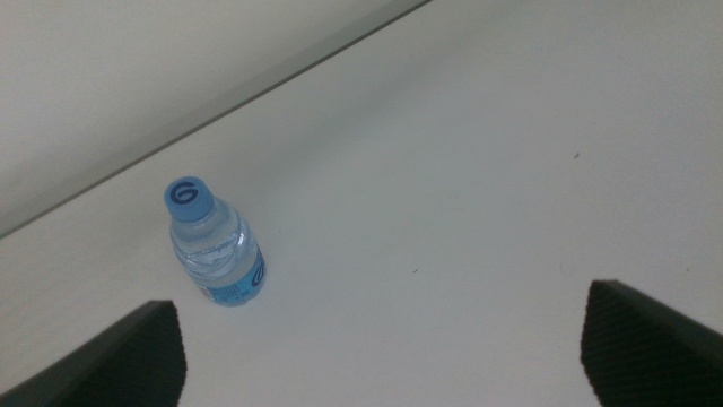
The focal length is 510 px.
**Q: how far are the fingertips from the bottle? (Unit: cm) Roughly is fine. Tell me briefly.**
I estimate 33 centimeters.

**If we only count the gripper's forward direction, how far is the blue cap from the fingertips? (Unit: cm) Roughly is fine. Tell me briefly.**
Roughly 25 centimeters ahead of the tips.

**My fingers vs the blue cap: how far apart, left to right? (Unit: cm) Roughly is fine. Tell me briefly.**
13 centimeters left to line up with the blue cap.

